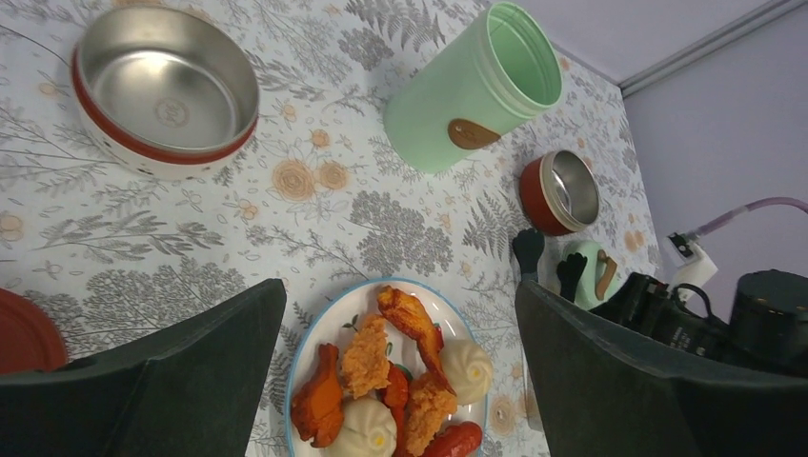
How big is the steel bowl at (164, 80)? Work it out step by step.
Actual span ≈ 12.0 cm
Edges: (116, 158), (209, 23)
Span in pixels = √((209 - 116)² + (158 - 23)²) = 164 px
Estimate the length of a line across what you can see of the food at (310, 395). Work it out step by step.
Actual span ≈ 3.5 cm
Edges: (294, 395), (342, 395)
Span in pixels = 342 - 294 = 48 px
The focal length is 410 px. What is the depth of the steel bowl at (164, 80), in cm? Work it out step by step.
Depth = focal length × actual span / span in pixels = 410 × 12.0 / 164 = 30.0 cm
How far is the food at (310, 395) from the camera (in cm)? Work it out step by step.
Depth = focal length × actual span / span in pixels = 410 × 3.5 / 48 = 29.9 cm
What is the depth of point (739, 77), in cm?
75.6
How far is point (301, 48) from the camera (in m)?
0.414
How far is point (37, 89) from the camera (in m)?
0.275
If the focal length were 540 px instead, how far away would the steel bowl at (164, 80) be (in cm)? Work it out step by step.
Depth = focal length × actual span / span in pixels = 540 × 12.0 / 164 = 39.5 cm
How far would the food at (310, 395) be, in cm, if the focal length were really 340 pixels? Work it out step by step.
Depth = focal length × actual span / span in pixels = 340 × 3.5 / 48 = 24.8 cm
